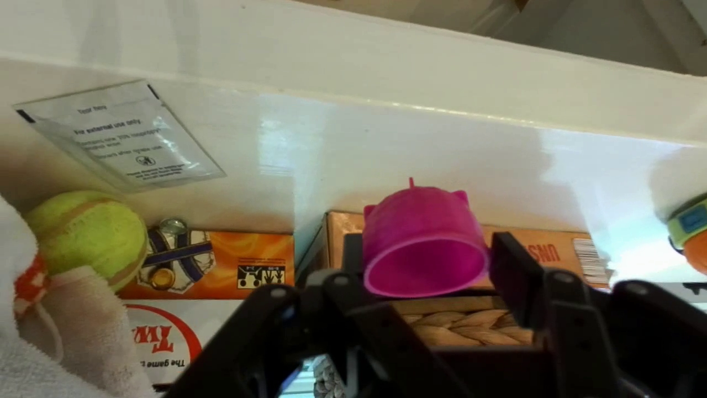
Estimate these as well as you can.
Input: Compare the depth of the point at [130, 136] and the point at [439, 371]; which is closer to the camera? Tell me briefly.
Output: Closer: the point at [439, 371]
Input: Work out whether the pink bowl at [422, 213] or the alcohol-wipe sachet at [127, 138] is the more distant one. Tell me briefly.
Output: the alcohol-wipe sachet
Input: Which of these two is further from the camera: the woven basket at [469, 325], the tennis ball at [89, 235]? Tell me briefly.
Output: The woven basket is more distant.
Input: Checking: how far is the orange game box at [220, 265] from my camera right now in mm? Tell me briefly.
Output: I'd estimate 288 millimeters.
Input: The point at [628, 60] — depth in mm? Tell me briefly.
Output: Approximately 503 millimeters.
